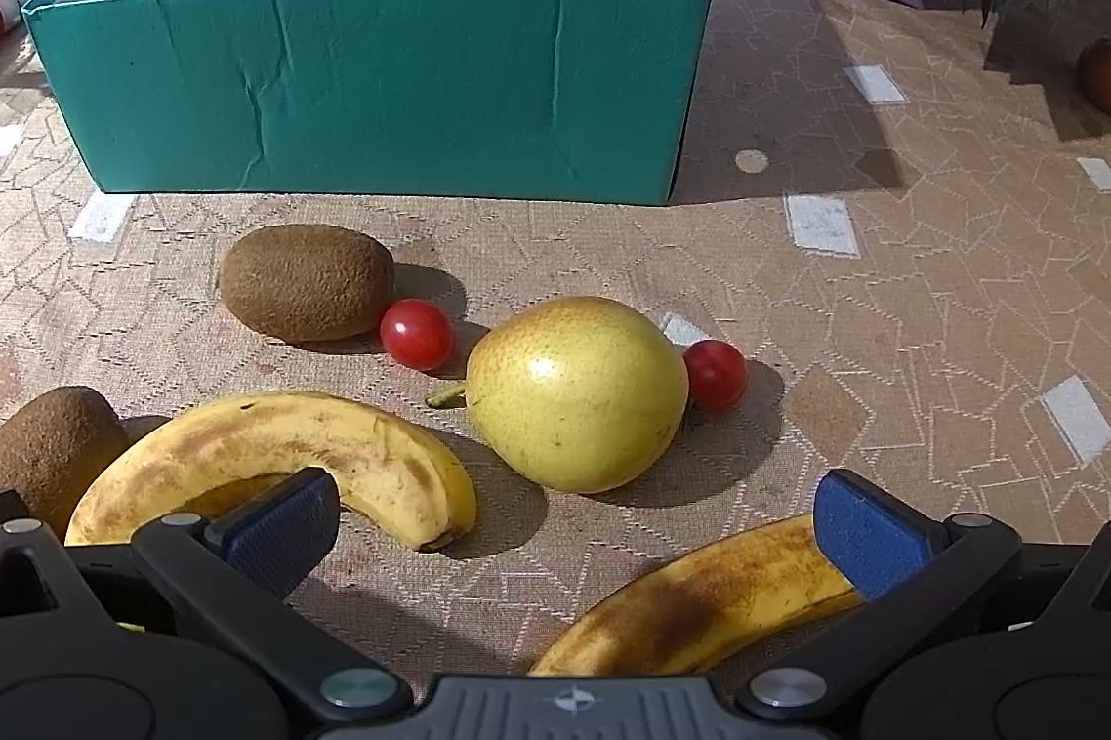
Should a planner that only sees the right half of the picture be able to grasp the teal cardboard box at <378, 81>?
No

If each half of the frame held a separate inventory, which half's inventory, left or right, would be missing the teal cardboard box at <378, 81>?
Right

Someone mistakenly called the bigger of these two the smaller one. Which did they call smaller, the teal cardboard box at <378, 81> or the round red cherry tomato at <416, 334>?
The teal cardboard box

